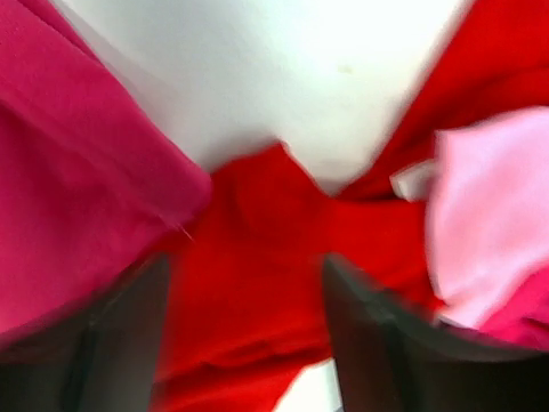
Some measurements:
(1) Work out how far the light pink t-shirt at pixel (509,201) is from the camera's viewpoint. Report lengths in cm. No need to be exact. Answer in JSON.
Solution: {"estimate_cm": 20}
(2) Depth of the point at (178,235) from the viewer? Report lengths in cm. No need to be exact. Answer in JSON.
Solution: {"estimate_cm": 20}
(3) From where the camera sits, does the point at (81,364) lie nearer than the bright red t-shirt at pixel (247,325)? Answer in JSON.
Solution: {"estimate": true}
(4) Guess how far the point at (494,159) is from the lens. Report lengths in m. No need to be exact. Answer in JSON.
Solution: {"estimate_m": 0.20}
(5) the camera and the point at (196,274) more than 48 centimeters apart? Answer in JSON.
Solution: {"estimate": false}
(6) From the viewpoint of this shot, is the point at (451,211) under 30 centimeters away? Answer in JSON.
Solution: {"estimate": true}
